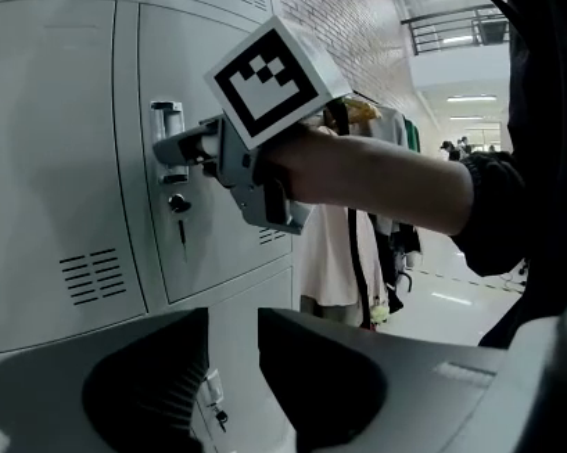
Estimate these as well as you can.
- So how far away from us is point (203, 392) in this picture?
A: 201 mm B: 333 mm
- B
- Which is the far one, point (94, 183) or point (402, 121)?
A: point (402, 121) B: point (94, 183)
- A
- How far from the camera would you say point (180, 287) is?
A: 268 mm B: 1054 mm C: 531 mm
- A
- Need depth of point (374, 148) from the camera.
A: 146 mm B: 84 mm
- A
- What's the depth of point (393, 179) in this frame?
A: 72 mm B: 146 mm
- B
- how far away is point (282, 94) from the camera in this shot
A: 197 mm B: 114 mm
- B
